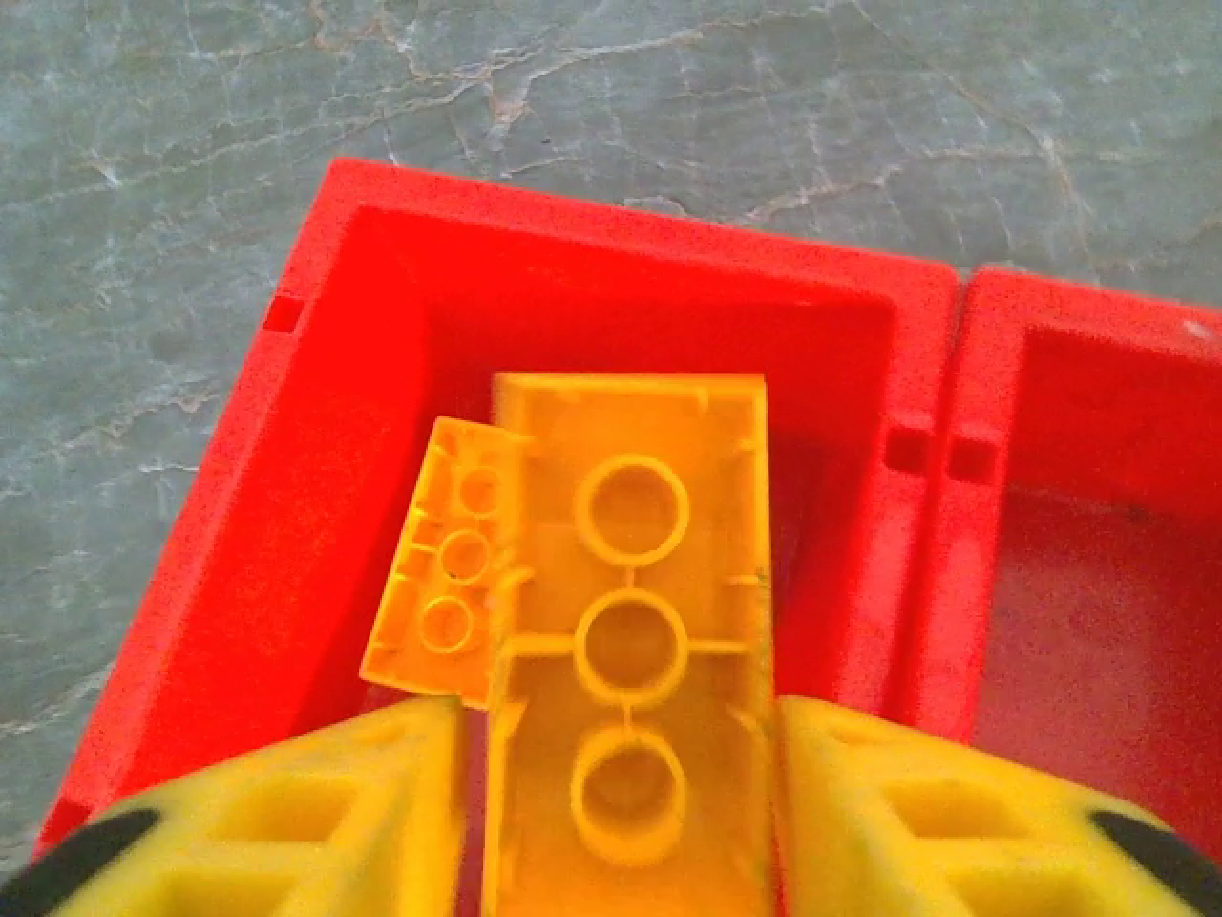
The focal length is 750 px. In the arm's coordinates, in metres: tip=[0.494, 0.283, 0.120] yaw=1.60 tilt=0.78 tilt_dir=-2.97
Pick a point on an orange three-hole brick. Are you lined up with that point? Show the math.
Orange three-hole brick: pixel (631, 631)
Where the gripper would land if it went straight down: (621, 733)
Gap right in the image ≈ 0.001 m
Gap up in the image ≈ 0.012 m
Image right, in the arm's axes = (cos(yaw), sin(yaw)) = (cos(1.60), sin(1.60)) = (-0.029, 1.000)
Image up, in the arm's axes = (-sin(yaw), cos(yaw)) = (-1.000, -0.029)
Move = gap right × image right + gap up × image up = 0.001 × (-0.029, 1.000) + 0.012 × (-1.000, -0.029) = (-0.012, 0.001) m
Target = tip + move = (0.494, 0.283) + (-0.012, 0.001) = (0.482, 0.284) m
Length of the move = √((-0.012)² + 0.001²) = 0.012 m
Lined up (within 0.02 m)? 0.012 < 0.02, so yes
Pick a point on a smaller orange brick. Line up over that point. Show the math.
Smaller orange brick: pixel (449, 574)
Where the gripper would land if it went straight down: (621, 733)
Gap right in the image ≈ -0.049 m
Gap up in the image ≈ 0.031 m
Image right, in the arm's axes = (cos(yaw), sin(yaw)) = (cos(1.60), sin(1.60)) = (-0.029, 1.000)
Image up, in the arm's axes = (-sin(yaw), cos(yaw)) = (-1.000, -0.029)
Move = gap right × image right + gap up × image up = -0.049 × (-0.029, 1.000) + 0.031 × (-1.000, -0.029) = (-0.030, -0.050) m
Target = tip + move = (0.494, 0.283) + (-0.030, -0.050) = (0.464, 0.233) m
Length of the move = √((-0.030)² + (-0.050)²) = 0.058 m
Lined up to begin with (within 0.02 m)? 0.058 ≥ 0.02, so no
